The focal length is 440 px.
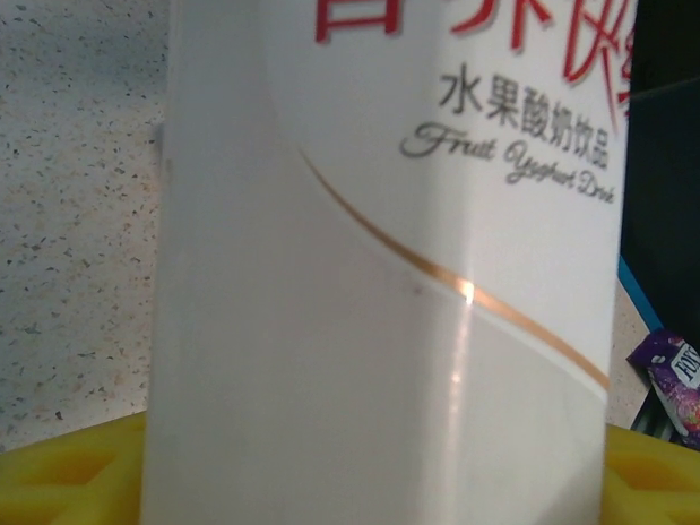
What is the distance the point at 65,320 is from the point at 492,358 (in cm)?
20.6

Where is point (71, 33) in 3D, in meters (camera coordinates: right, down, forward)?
(-0.158, -0.130, 0.248)

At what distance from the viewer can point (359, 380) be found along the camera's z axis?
40 mm

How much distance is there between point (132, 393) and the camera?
19.6 cm

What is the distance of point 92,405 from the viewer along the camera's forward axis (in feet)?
0.61

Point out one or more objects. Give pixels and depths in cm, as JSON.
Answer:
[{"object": "yoghurt-drink bottle", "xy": [383, 277], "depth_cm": 4.0}]

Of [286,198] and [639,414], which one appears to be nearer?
[286,198]

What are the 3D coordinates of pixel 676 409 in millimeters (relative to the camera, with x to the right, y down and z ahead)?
(329, 147, 438)

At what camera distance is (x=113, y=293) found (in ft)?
0.68

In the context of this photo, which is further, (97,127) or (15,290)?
(97,127)

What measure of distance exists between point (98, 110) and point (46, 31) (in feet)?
0.17

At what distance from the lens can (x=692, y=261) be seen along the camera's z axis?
52.8 cm

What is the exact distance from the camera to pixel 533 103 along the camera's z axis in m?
0.04

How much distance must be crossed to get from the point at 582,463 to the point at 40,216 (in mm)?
233

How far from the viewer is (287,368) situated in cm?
4.2

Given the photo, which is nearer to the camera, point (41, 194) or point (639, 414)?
point (41, 194)

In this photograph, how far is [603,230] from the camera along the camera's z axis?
0.05 m

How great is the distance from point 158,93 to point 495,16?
270 millimetres
